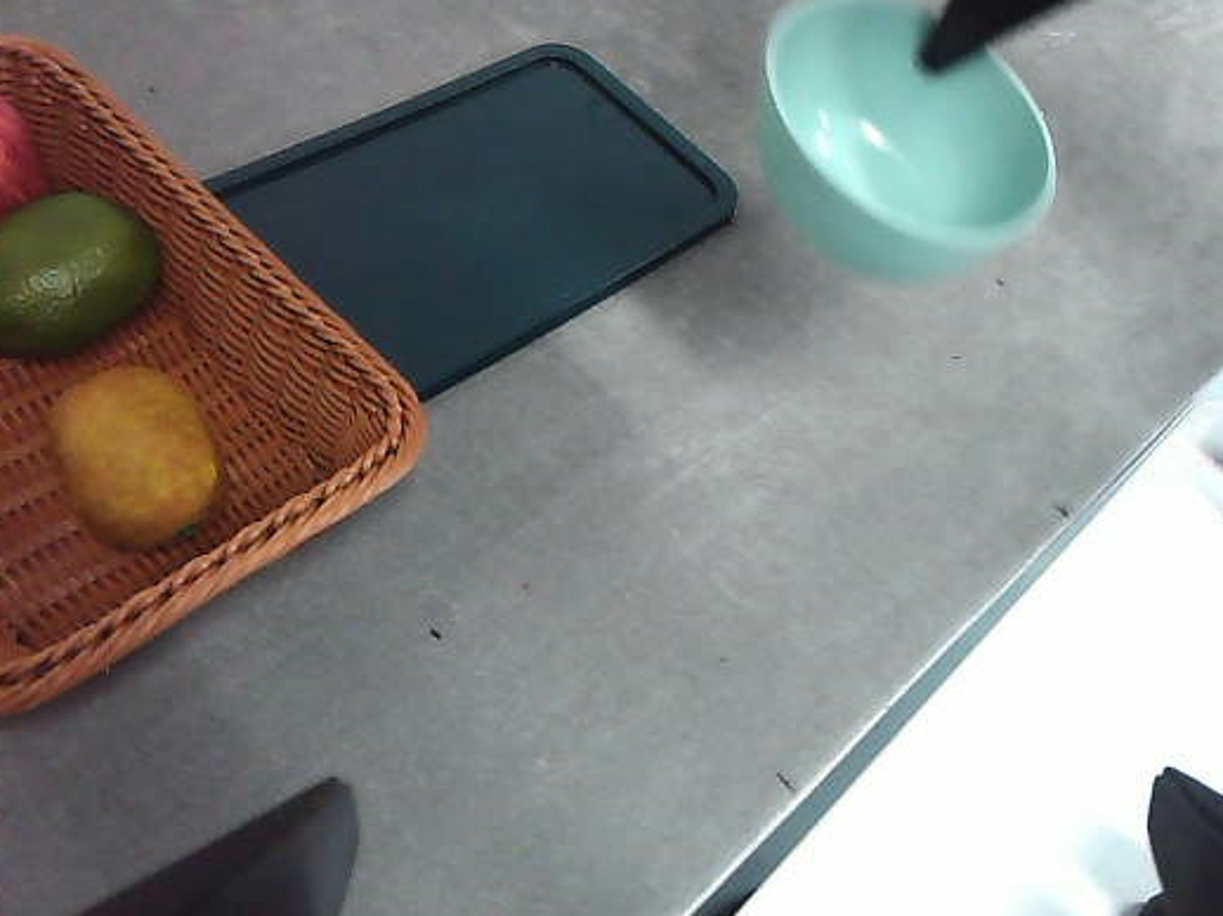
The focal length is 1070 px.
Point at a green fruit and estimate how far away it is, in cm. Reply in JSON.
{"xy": [67, 270], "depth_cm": 42.6}
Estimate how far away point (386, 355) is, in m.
0.505
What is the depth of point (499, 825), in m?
0.411
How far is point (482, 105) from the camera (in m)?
0.605
